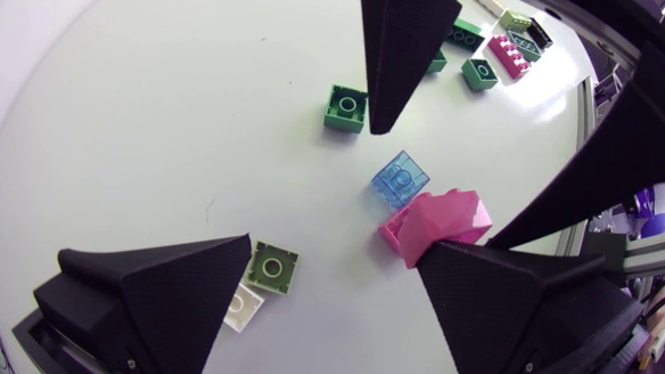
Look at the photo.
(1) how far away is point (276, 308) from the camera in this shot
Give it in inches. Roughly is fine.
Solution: The depth is 7 in.
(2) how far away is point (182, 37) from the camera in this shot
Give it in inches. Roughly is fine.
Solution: The depth is 9 in.
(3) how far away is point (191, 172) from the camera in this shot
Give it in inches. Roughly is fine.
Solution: The depth is 8 in.
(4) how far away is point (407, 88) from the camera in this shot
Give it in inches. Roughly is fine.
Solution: The depth is 4 in.
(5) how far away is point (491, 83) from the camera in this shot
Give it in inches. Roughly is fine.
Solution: The depth is 9 in.
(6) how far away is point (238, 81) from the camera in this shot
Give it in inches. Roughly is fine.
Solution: The depth is 9 in.
